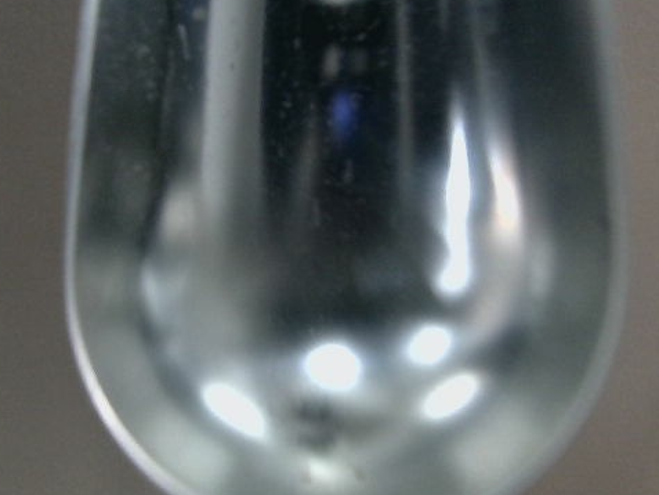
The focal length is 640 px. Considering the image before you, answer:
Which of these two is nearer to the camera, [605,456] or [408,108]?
[408,108]

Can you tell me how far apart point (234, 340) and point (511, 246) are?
7.2cm

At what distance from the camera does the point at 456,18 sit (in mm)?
145

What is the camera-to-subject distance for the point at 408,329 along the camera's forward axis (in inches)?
6.27

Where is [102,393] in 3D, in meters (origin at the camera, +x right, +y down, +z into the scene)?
(-0.057, 0.037, 0.159)

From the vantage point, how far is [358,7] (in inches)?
5.54

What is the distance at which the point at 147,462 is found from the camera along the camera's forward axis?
0.160m

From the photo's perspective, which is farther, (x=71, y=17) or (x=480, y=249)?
(x=480, y=249)

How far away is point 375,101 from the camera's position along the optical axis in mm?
146

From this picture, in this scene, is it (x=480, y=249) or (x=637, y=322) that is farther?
(x=637, y=322)

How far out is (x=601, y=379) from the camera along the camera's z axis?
0.180 meters

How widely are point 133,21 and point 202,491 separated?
0.111m

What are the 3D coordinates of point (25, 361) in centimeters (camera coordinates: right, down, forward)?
(-7.8, 2.9, 16.0)

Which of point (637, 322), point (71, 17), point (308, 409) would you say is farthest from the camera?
point (637, 322)

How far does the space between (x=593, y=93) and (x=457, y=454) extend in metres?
0.095

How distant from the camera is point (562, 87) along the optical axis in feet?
0.510

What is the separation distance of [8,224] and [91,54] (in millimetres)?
46

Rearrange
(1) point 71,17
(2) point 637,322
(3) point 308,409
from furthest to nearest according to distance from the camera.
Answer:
(2) point 637,322, (3) point 308,409, (1) point 71,17

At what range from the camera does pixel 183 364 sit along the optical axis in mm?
153

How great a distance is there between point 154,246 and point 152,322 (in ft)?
0.061

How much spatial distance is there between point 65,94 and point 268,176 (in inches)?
1.93

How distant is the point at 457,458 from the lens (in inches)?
6.54

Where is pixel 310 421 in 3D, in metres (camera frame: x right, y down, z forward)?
(-0.005, 0.043, 0.157)
